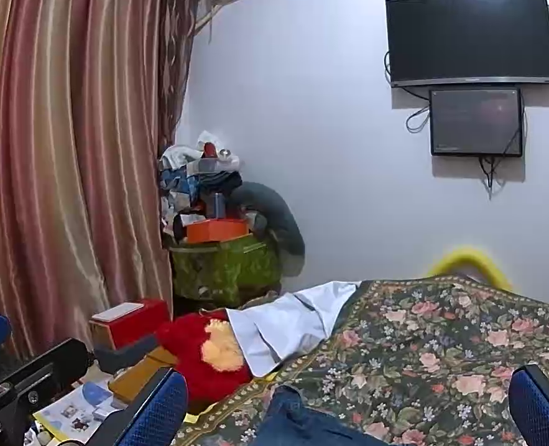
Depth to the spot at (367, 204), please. Roughly 1.80 m from the viewpoint.
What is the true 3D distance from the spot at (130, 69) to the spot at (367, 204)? Roughly 1.49 m.
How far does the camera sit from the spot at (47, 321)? The camera is 1.56 m from the spot at (47, 321).
